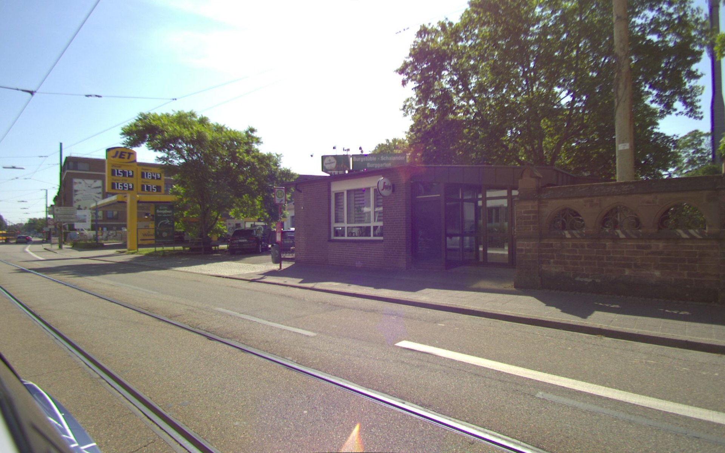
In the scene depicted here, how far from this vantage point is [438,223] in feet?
39.1

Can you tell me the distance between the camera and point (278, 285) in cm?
1085

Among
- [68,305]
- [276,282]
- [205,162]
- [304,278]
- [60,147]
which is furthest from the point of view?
[60,147]

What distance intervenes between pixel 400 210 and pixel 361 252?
2.25 m

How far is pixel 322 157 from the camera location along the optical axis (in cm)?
1458

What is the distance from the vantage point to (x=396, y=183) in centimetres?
1261

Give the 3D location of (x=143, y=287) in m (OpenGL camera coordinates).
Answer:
(-6.16, -1.73, -10.87)

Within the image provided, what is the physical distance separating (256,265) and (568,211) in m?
12.9

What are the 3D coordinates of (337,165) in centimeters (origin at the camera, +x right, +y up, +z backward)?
(-74, 226, -1455)

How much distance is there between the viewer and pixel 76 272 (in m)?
15.5

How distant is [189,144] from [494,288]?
20.9 m

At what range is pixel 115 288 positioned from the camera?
34.5 ft

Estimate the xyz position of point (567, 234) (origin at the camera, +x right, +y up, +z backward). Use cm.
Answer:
(461, -20, -824)

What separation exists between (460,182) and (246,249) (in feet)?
50.2

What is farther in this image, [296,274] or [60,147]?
[60,147]

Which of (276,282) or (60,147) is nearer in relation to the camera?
(276,282)

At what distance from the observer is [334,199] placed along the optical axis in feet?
49.4

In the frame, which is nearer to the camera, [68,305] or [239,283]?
[68,305]

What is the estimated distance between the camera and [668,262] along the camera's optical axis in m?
7.04

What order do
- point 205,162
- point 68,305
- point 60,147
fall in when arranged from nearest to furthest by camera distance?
point 68,305 → point 205,162 → point 60,147

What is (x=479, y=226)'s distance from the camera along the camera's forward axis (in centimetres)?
1345

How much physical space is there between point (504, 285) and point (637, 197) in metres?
3.29

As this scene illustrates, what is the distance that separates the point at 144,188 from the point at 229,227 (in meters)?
18.8
